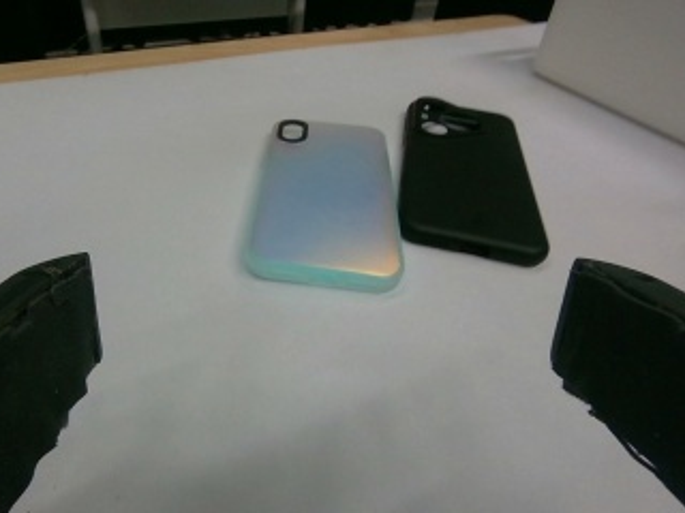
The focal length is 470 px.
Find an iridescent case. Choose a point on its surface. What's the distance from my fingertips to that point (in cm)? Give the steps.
Where the fingertips would meet: pixel (322, 287), depth: about 11.4 cm
Iridescent case: pixel (326, 201), depth: about 25.2 cm
Ahead = object depth - fingertip depth = 25.2 - 11.4 = 13.8 cm
Right of the fingertips: about 1.4 cm
Down from the fingertips: about -3.7 cm
Total distance = sqrt(ahead^2 + right^2 + down^2) = sqrt(13.8^2 + 1.4^2 + (-3.7)^2) = 14.4 cm
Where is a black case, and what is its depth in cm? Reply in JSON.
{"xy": [469, 182], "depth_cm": 26.9}
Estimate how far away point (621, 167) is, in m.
0.318
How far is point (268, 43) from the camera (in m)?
0.503
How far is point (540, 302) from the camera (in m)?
0.217
